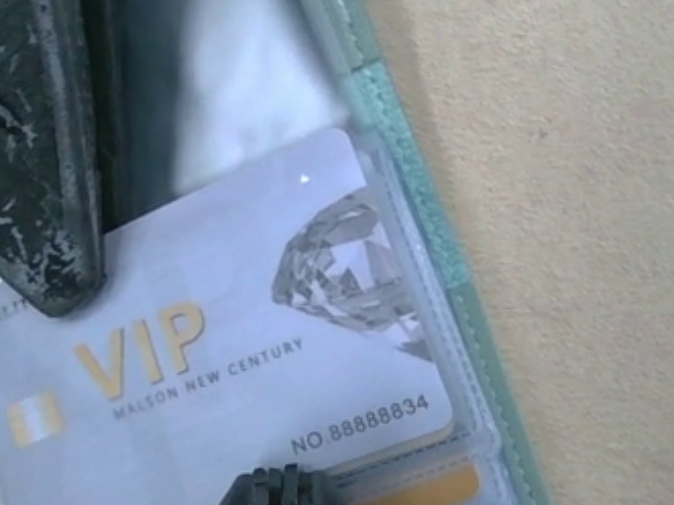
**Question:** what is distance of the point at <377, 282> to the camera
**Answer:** 15.5 cm

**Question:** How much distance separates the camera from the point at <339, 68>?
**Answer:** 16.7 cm

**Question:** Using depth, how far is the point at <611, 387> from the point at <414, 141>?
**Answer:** 5.8 cm

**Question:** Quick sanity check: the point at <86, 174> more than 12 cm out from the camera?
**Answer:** Yes

